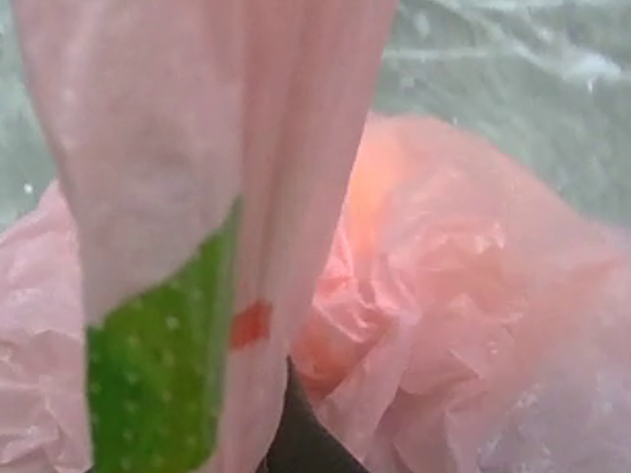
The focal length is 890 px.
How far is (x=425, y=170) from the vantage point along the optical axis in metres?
0.190

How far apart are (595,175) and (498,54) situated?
0.051 m

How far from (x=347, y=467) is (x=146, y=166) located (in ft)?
0.157

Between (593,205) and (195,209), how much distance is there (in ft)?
0.757

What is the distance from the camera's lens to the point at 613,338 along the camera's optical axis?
7.11 inches

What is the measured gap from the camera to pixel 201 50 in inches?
2.14

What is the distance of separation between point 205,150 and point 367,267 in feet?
0.411

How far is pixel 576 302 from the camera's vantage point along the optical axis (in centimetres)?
18.1

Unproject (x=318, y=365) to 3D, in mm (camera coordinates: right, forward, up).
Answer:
(0, 170, -25)

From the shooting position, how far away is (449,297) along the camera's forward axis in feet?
0.586

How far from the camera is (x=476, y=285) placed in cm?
18.0

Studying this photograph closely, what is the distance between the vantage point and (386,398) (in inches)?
6.68

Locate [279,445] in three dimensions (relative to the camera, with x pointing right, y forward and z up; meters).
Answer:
(-0.004, 0.097, -0.023)

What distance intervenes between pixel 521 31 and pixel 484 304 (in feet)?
0.473

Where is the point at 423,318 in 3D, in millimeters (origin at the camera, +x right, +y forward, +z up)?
(21, 177, -16)

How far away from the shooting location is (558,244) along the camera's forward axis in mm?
186

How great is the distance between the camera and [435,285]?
0.179 meters

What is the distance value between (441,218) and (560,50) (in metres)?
0.132
